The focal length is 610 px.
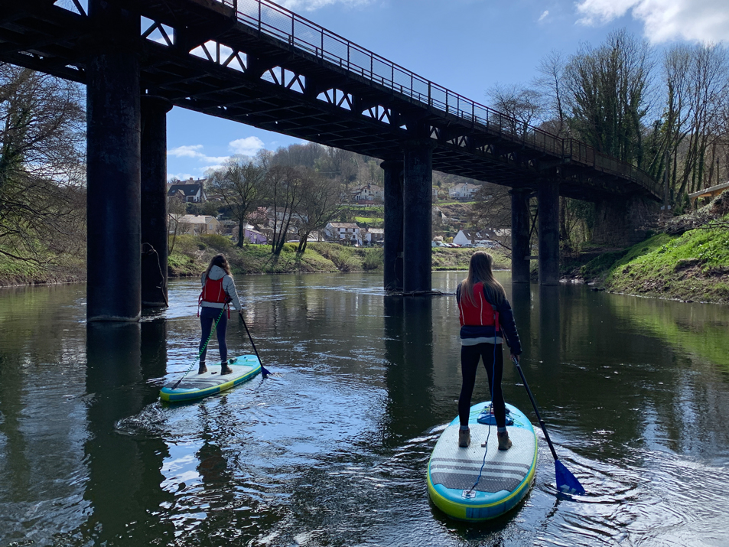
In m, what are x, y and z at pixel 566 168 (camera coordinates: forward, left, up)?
(39.92, -13.02, 6.77)

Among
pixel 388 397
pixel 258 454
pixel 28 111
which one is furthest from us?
pixel 28 111

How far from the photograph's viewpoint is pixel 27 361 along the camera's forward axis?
10482mm

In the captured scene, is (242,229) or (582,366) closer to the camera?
(582,366)

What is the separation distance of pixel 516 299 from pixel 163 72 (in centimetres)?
1815

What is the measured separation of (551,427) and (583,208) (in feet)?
161

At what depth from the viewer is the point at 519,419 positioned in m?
6.44

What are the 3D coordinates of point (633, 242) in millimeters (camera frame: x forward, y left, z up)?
(46059, -19960, 2327)

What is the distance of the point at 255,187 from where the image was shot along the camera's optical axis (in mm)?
62248

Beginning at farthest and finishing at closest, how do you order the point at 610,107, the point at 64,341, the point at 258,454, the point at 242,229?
the point at 242,229
the point at 610,107
the point at 64,341
the point at 258,454

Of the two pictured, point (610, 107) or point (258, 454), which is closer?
point (258, 454)

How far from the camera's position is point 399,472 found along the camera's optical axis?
544 cm

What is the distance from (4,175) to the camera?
2685 cm

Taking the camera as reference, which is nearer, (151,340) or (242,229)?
(151,340)

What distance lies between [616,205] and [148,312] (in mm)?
40061

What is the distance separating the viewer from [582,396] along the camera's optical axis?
8397 mm

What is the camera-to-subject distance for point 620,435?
6.61 metres

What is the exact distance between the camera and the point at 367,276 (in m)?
59.6

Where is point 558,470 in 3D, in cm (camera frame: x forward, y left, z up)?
(507, -159, -162)

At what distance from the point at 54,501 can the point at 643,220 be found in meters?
46.4

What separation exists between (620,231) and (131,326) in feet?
137

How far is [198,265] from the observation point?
55.6 metres

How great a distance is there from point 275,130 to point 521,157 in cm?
1729
